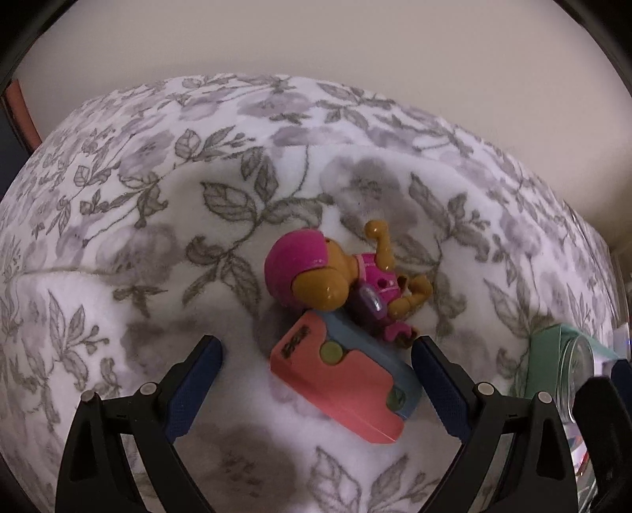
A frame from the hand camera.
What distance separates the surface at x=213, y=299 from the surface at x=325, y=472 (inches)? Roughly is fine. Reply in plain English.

The Euclidean distance from the surface at x=213, y=299 to the surface at x=325, y=472 measures 4 in.

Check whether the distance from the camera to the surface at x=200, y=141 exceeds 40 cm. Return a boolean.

false

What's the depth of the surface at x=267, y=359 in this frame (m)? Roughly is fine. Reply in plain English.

The depth of the surface at x=267, y=359 is 0.11 m.

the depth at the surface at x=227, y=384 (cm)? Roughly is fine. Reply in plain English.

The surface at x=227, y=384 is at a depth of 11 cm.

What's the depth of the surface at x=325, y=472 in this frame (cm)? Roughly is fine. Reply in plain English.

The range from the camera to the surface at x=325, y=472 is 9 cm.

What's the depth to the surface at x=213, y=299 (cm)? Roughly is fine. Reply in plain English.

From the lens, the surface at x=213, y=299 is about 12 cm away.

